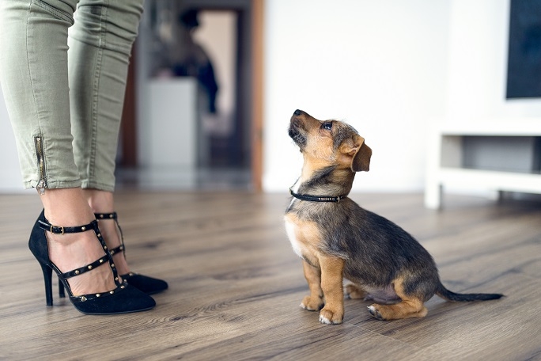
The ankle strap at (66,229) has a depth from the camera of 122 cm.
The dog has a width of 14 cm.
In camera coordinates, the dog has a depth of 122 cm.
